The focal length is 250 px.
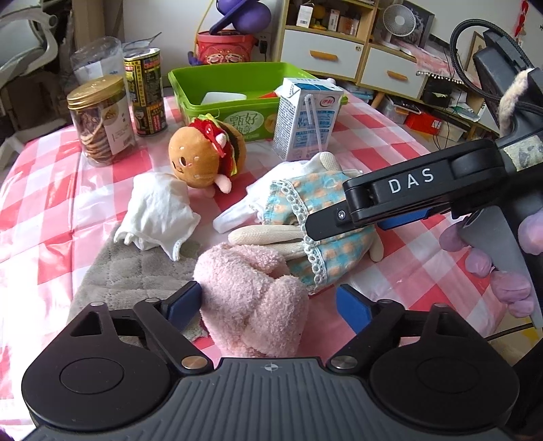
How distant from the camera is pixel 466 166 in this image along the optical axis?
0.266 feet

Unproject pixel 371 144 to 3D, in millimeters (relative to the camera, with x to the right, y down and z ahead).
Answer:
(170, -144, 388)

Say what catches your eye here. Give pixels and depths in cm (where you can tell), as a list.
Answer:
- gold-lidded clear jar [97, 119]
- dark printed can [144, 92]: 28.1 cm
- pink fluffy cloth [251, 299]: 12.7 cm
- burger plush [204, 156]: 21.7 cm
- purple glove [489, 265]
- crumpled white cloth [156, 210]: 19.9 cm

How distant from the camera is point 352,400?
0.045 metres

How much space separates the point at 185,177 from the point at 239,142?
6.2 centimetres

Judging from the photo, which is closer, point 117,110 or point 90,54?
point 117,110

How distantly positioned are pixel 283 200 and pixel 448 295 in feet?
0.661

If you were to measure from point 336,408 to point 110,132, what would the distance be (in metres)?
0.347

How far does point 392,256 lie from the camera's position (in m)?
0.239

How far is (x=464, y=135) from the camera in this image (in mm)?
1277

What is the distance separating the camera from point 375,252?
23.0 centimetres

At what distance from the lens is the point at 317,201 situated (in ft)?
0.638

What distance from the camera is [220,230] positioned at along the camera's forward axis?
235 mm

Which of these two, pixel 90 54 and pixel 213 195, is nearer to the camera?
pixel 213 195

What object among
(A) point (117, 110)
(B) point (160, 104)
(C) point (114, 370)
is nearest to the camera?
(C) point (114, 370)

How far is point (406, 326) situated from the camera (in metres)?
0.086

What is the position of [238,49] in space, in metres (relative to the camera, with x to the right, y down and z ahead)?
(-0.139, -0.773, 0.886)

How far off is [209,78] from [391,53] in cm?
97.4
